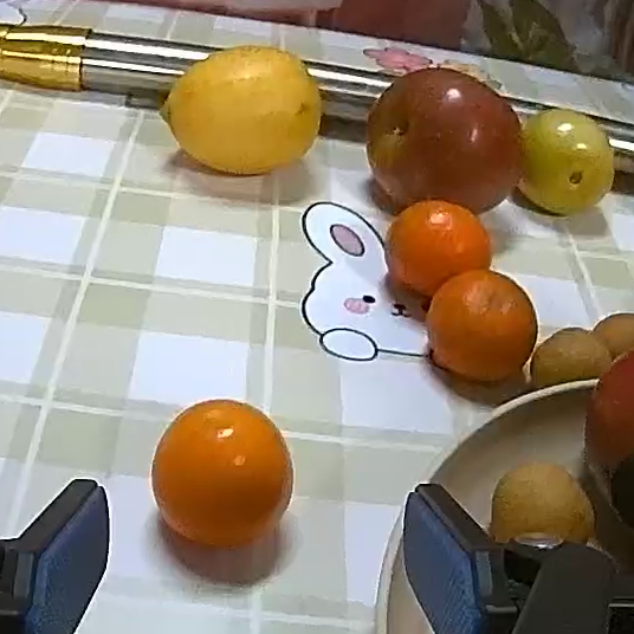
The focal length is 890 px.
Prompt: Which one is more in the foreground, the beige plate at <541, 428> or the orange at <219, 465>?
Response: the orange

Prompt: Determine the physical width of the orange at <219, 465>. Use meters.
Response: around 0.034 meters

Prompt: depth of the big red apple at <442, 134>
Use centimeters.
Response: around 33.3 centimeters

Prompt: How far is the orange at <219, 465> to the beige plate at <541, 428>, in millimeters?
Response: around 98 millimeters

